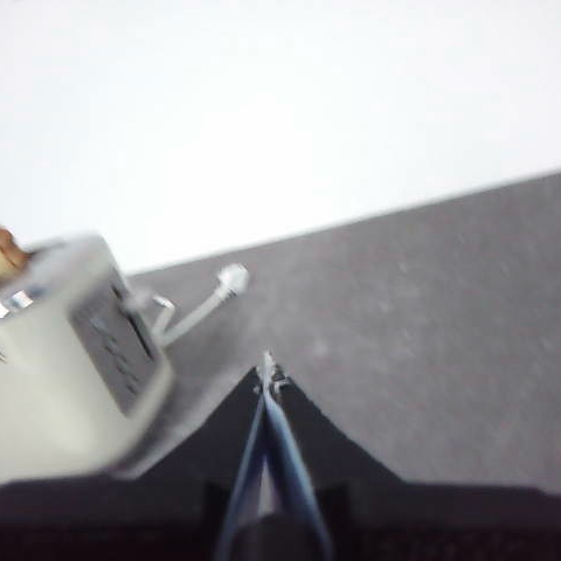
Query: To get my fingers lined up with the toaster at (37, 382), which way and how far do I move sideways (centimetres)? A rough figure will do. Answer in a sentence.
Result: To line the gripper up with the toaster at (37, 382), it needs to move 18 centimetres to the left.
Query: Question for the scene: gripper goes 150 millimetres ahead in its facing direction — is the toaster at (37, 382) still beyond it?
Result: yes
